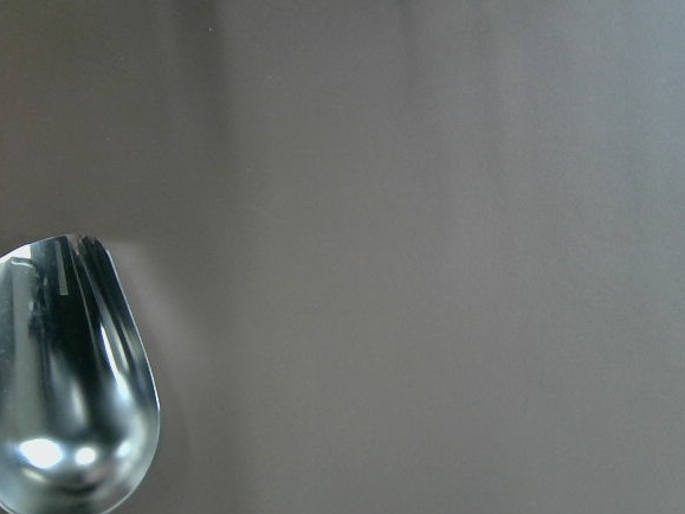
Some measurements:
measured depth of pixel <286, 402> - 32.4 cm.
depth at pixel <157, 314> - 31.8 cm.
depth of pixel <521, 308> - 32.3 cm.
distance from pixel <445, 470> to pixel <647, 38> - 27.9 cm.
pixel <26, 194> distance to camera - 31.0 cm.
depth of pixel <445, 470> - 33.0 cm.
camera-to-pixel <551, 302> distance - 32.3 cm.
